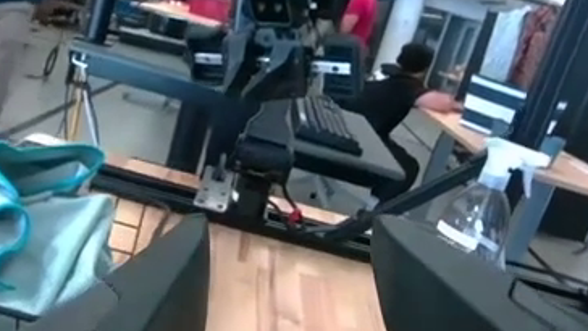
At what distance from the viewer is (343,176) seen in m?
1.192

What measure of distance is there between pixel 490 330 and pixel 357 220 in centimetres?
76.2

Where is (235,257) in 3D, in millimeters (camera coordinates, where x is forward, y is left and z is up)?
(720, 83, -126)

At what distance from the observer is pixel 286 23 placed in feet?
1.704

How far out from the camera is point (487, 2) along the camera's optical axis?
15.021ft

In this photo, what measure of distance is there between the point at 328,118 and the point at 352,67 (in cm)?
85.2

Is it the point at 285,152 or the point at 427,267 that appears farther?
the point at 285,152

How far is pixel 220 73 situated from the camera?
1.829ft

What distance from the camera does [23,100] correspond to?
379.6cm

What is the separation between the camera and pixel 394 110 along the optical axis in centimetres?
328.8

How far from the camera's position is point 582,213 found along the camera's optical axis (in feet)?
13.333

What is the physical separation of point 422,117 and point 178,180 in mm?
2512

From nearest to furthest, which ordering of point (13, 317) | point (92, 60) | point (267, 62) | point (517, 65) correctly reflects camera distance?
point (13, 317) < point (267, 62) < point (92, 60) < point (517, 65)

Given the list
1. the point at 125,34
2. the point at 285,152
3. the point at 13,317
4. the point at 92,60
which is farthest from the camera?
the point at 125,34

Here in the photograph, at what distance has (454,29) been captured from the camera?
462.7cm

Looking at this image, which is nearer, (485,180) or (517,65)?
(485,180)

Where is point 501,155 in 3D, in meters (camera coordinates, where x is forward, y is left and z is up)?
(0.671, -0.254, 0.013)

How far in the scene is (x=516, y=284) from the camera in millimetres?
78

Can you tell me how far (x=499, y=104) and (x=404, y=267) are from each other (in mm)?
2761

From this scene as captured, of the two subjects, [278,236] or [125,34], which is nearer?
[278,236]

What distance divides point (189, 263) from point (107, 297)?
1.8cm

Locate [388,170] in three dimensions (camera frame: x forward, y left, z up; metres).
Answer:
(1.174, -0.204, -0.009)

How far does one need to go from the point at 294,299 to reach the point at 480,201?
0.264 metres
